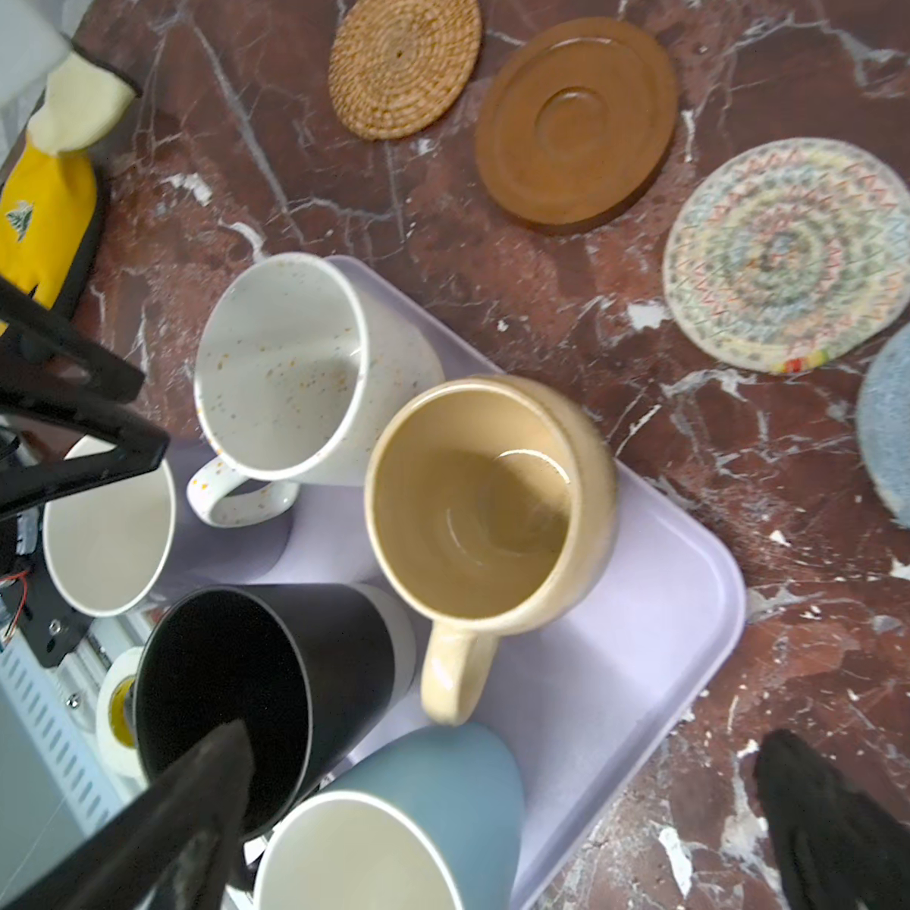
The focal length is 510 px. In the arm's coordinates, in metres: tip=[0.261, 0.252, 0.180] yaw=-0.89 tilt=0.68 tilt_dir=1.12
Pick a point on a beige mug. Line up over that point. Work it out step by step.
Beige mug: at (491, 472)
Spot straight below the gripper: (608, 618)
Offset right in the image ≈ -0.053 m
Offset up in the image ≈ 0.066 m
Image right, in the arm's axes = (cos(yaw), sin(yaw)) = (cos(-0.89), sin(-0.89)) = (0.629, -0.777)
Image up, in the arm's axes = (-sin(yaw), cos(yaw)) = (0.777, 0.629)
Move = offset right × image right + offset up × image up = -0.053 × (0.629, -0.777) + 0.066 × (0.777, 0.629) = (0.018, 0.083) m
Target = tip + move = (0.261, 0.252) + (0.018, 0.083) = (0.279, 0.335) m
Length of the move = √(0.018² + 0.083²) = 0.085 m
Lined up before moving (within 0.02 m)? 0.085 ≥ 0.02, so no
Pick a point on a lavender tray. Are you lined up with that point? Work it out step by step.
Lavender tray: at (597, 680)
Spot straight below the gripper: (608, 618)
Offset right in the image ≈ -0.006 m
Offset up in the image ≈ -0.028 m
Image right, in the arm's axes = (cos(yaw), sin(yaw)) = (cos(-0.89), sin(-0.89)) = (0.629, -0.777)
Image up, in the arm's axes = (-sin(yaw), cos(yaw)) = (0.777, 0.629)
Move = offset right × image right + offset up × image up = -0.006 × (0.629, -0.777) + (-0.028) × (0.777, 0.629) = (-0.026, -0.013) m
Target = tip + move = (0.261, 0.252) + (-0.026, -0.013) = (0.235, 0.239) m
Length of the move = √((-0.026)² + (-0.013)²) = 0.029 m
Lined up (within 0.02 m)? 0.029 ≥ 0.02, so no
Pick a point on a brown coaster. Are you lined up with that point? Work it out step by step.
Brown coaster: at (405, 48)
Spot straight below the gripper: (608, 618)
Offset right in the image ≈ -0.118 m
Offset up in the image ≈ 0.320 m
Image right, in the arm's axes = (cos(yaw), sin(yaw)) = (cos(-0.89), sin(-0.89)) = (0.629, -0.777)
Image up, in the arm's axes = (-sin(yaw), cos(yaw)) = (0.777, 0.629)
Move = offset right × image right + offset up × image up = -0.118 × (0.629, -0.777) + 0.320 × (0.777, 0.629) = (0.174, 0.293) m
Target = tip + move = (0.261, 0.252) + (0.174, 0.293) = (0.435, 0.545) m
Length of the move = √(0.174² + 0.293²) = 0.341 m
Lined up (within 0.02 m)? 0.341 ≥ 0.02, so no
